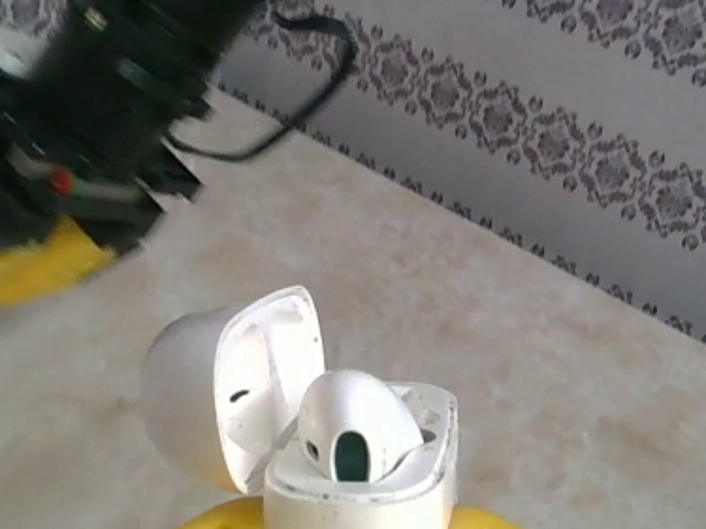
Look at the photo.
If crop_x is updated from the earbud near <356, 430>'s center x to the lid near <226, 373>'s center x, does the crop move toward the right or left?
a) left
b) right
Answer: a
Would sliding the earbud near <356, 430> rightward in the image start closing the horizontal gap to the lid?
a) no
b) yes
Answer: a
